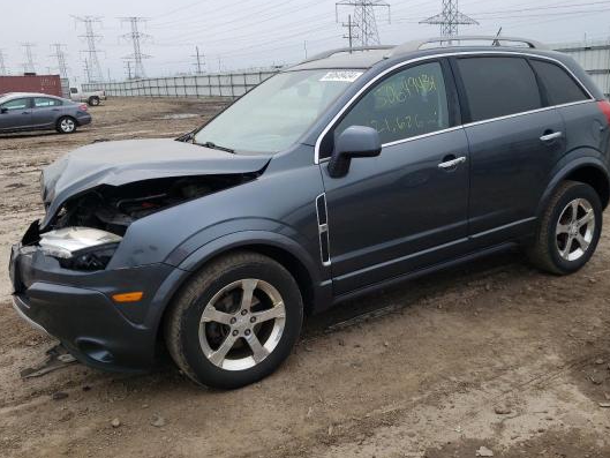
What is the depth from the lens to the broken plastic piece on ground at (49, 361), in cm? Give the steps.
Edges: (19, 374), (70, 354)
Real size parallel to the image plane ≈ 35.1 cm
Apparent size = √((70 − 19)² + (374 − 354)²) = 55 px
Focal length ≈ 600 px
Distance = focal length × real size / apparent size = 600 × 35.1 / 55 = 382.9 cm
